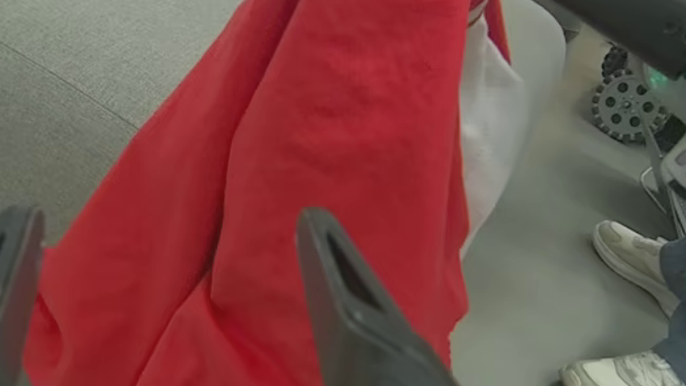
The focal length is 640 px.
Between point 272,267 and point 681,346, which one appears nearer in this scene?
point 272,267

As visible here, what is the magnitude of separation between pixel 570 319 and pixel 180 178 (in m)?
1.00

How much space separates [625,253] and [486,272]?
1.059 ft

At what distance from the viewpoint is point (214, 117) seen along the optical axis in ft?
0.66

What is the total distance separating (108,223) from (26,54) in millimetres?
295

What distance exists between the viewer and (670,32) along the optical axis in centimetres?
22.4

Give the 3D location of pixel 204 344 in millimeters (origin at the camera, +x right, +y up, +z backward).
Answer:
(-47, -53, -215)

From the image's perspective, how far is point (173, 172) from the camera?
0.21 metres

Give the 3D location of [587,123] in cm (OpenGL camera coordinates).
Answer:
(67.0, 19.6, -203.3)

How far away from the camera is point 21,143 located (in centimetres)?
43.8

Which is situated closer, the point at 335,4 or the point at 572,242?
the point at 335,4

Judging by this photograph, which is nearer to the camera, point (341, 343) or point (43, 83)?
point (341, 343)

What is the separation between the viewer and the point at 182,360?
0.717 feet

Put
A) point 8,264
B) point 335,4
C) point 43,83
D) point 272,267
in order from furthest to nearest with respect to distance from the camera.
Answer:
point 43,83, point 272,267, point 335,4, point 8,264

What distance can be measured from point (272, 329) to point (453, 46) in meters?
0.10

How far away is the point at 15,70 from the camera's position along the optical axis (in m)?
0.44

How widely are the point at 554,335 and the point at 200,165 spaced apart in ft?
3.07

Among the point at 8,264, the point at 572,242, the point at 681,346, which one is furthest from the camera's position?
the point at 572,242

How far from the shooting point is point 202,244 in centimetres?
21.6

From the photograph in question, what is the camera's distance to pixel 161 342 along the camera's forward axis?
22.1cm

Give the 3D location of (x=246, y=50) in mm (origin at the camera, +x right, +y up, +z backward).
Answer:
(-29, 44, -193)

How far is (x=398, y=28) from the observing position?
0.620ft

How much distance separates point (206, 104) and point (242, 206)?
35mm
